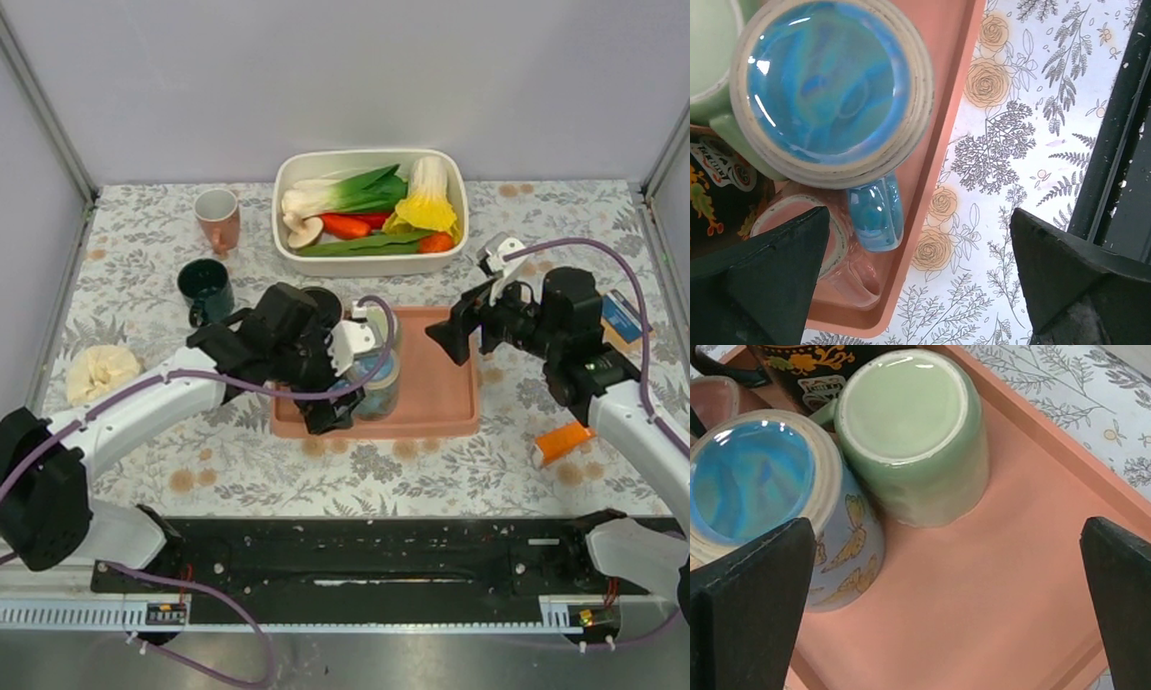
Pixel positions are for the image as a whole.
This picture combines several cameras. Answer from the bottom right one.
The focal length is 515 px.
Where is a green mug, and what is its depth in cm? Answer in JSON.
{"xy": [905, 411], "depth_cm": 27.9}
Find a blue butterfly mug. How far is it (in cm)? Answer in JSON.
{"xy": [744, 485], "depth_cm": 24.1}
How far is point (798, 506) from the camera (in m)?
0.23
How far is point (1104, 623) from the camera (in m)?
0.13
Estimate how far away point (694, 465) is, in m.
0.24
